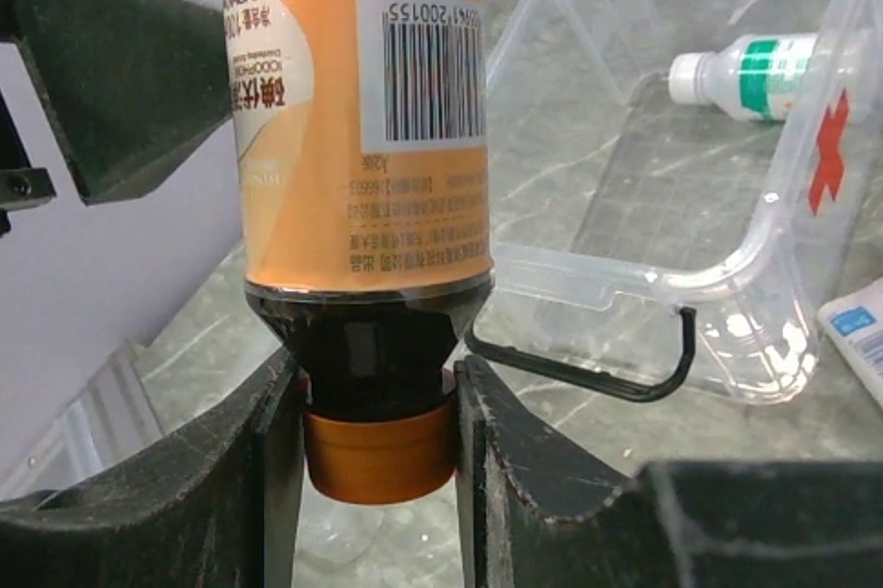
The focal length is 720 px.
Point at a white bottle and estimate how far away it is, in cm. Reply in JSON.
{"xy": [752, 77], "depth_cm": 37.3}
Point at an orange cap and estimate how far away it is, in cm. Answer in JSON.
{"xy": [365, 463], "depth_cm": 12.5}
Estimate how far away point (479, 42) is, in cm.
11.7
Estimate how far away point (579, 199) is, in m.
0.452
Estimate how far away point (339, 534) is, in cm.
42.5
